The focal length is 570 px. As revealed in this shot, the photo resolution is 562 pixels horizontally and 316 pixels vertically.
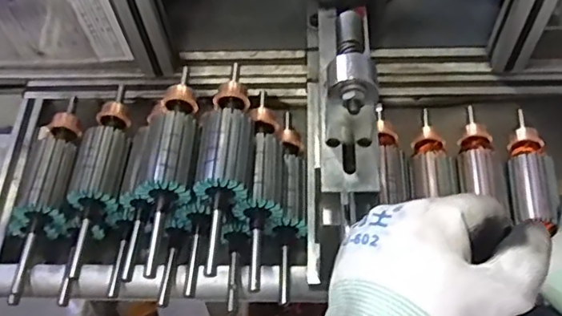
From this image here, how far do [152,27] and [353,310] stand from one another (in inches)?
19.03

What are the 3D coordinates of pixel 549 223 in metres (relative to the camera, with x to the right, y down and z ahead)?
(0.279, 0.068, 0.589)

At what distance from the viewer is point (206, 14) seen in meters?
0.801

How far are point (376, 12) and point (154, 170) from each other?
390 millimetres

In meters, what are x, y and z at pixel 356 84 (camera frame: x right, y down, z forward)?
(0.046, -0.045, 0.344)

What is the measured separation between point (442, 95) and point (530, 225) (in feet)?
1.468

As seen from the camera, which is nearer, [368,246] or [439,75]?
[368,246]

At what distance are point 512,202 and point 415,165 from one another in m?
0.110

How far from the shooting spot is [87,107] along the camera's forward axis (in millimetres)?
742

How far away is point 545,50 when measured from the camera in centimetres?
71.2

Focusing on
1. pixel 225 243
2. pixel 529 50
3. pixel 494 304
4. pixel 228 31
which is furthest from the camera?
pixel 228 31

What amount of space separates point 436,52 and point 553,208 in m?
0.246

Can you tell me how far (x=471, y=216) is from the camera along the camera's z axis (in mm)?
271

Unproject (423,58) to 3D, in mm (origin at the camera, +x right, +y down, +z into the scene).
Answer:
(183, -128, 726)

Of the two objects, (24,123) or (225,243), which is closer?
(225,243)

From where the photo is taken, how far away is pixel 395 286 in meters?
0.260

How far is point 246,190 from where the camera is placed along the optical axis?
0.551 metres

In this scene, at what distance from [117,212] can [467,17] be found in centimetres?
52.1

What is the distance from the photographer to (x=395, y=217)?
277 millimetres

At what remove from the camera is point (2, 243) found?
639 mm

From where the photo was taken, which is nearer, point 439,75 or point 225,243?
point 225,243

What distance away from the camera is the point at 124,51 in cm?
72.0

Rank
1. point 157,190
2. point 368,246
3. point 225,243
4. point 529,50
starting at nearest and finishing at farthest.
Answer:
point 368,246 → point 157,190 → point 225,243 → point 529,50
